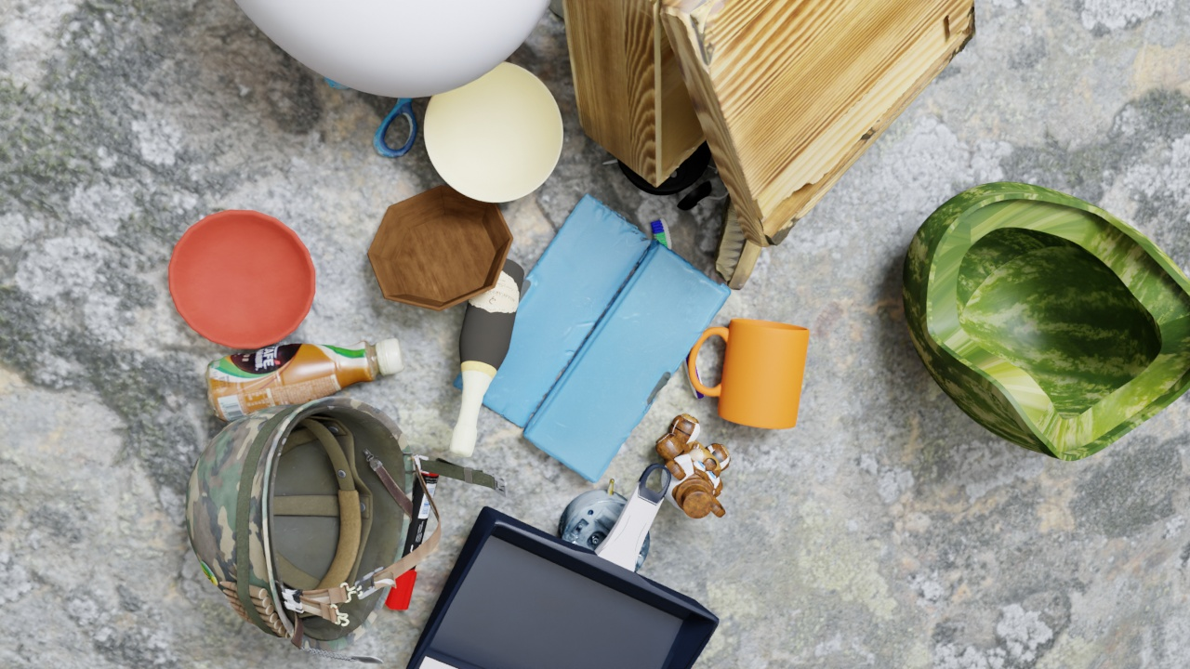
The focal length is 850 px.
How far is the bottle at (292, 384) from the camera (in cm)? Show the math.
Edge pixels: (208, 393), (399, 347)
True span ≈ 17.7 cm
Apparent span = √((399 - 208)² + (393 - 347)²) = 196 px
Depth = focal length × true span / apparent span = 850 × 17.7 / 196 = 76.8 cm
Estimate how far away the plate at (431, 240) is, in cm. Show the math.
Edge pixels: (368, 248), (510, 248)
True span ≈ 12.7 cm
Apparent span = 510 - 368 = 142 px
Depth = focal length × true span / apparent span = 850 × 12.7 / 142 = 76.0 cm
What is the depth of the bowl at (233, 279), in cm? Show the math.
Edge pixels: (168, 279), (315, 279)
True span ≈ 13.2 cm
Apparent span = 315 - 168 = 147 px
Depth = focal length × true span / apparent span = 850 × 13.2 / 147 = 76.3 cm
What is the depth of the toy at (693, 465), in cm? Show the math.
Edge pixels: (681, 413), (717, 516)
True span ≈ 10.6 cm
Apparent span = √((717 - 681)² + (516 - 413)²) = 109 px
Depth = focal length × true span / apparent span = 850 × 10.6 / 109 = 82.7 cm
